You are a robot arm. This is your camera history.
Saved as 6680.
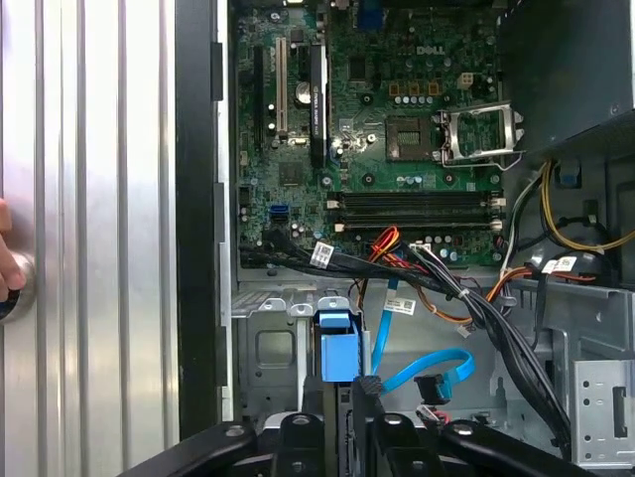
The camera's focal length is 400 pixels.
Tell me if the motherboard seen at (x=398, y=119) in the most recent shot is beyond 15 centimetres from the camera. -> Yep
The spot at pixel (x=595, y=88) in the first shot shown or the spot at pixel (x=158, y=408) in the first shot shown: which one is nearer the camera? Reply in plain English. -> The spot at pixel (x=595, y=88) in the first shot shown sits closer.
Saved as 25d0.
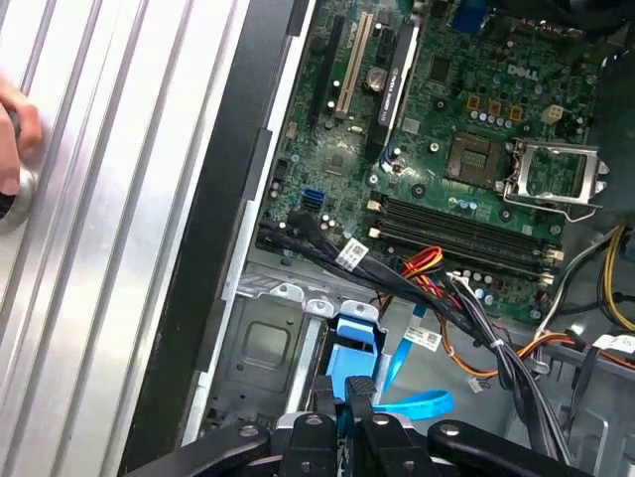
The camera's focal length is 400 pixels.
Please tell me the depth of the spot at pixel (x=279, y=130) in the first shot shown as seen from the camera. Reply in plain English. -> About 34.9 centimetres from the camera.
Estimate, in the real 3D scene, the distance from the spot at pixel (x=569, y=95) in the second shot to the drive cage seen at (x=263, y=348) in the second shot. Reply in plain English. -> It's about 33.5 centimetres.
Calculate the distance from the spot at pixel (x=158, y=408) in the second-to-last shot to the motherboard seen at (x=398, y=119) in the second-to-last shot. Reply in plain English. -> That's roughly 35.7 centimetres.
